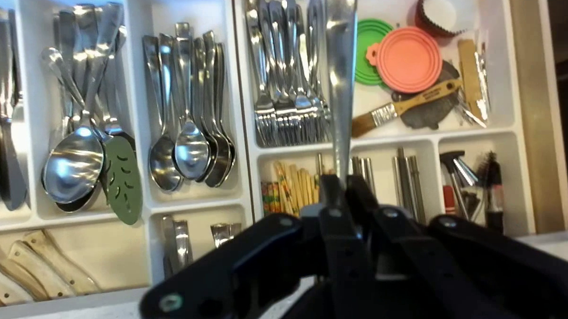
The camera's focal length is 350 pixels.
Judging from the image, how far is the surface at [154, 64] from the surface at [546, 234]?
547 mm

Find the distance between the surface at [297, 48] and the camera.
463 mm

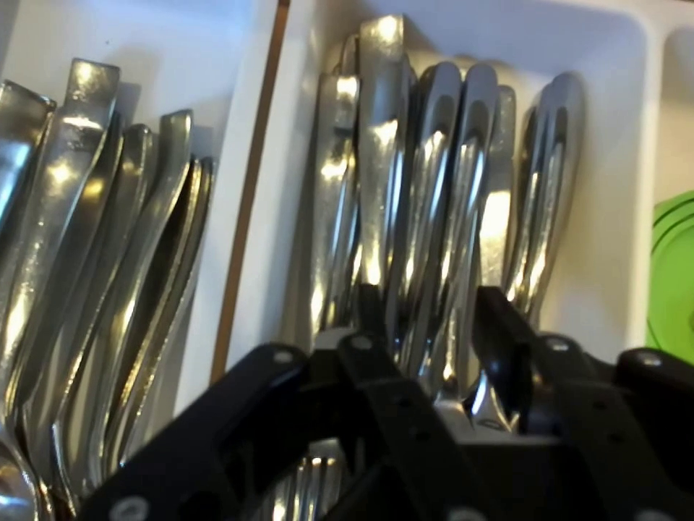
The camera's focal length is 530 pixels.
Judging from the image, how far is the surface at [536, 279] from the fork at [314, 481]?
106 mm

Find the distance between the fork at [314, 481] and the camera.
170 mm

